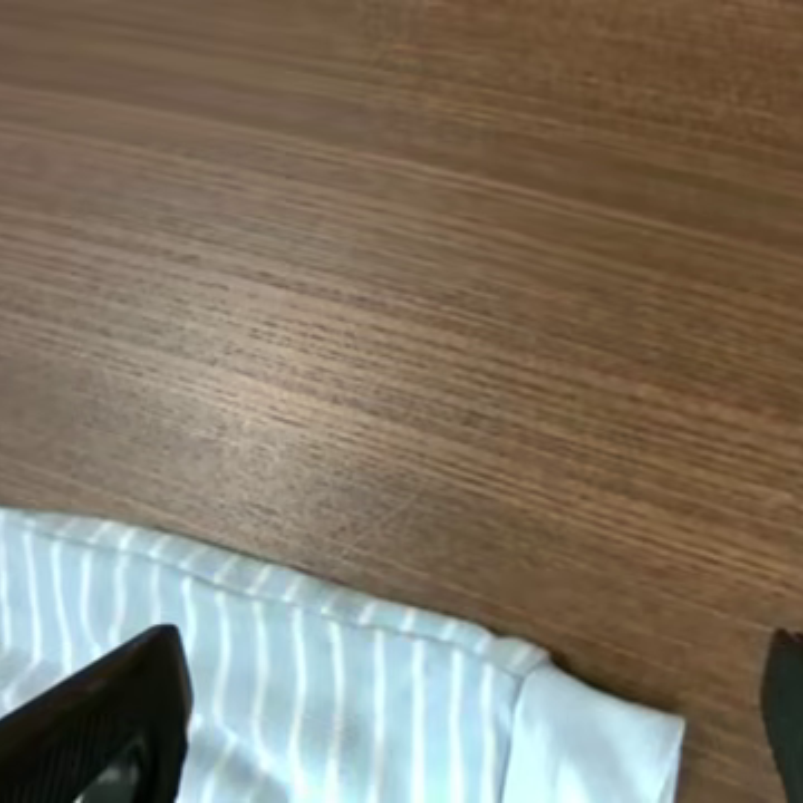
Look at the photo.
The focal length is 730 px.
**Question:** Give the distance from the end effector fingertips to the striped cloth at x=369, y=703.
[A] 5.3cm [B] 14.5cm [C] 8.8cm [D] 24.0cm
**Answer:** C

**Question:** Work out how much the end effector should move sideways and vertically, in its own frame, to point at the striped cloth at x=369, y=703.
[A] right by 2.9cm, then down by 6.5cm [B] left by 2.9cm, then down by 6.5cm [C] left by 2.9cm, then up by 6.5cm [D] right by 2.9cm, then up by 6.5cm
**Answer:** B

